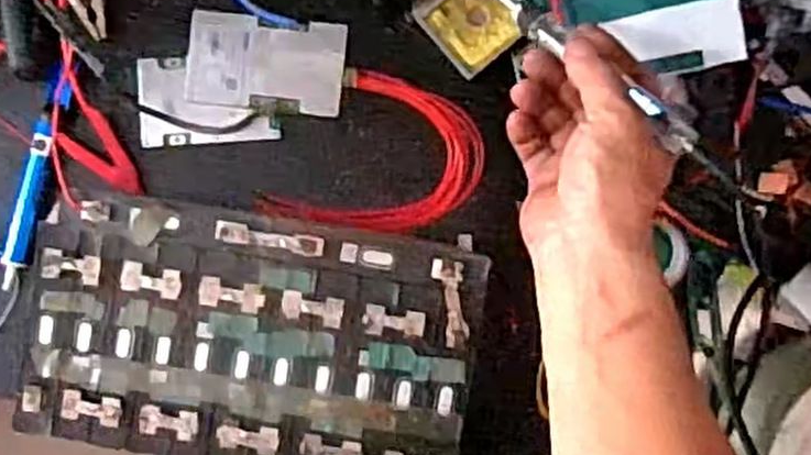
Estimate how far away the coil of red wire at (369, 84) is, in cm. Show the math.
Opposite edges: (257, 200), (471, 200)
Real size ≈ 16.7 cm
Size in pixels = 471 - 257 = 214 px
Focal length ≈ 860 px
Distance = focal length * real size / size in pixels = 860 * 16.7 / 214 = 67.1 cm
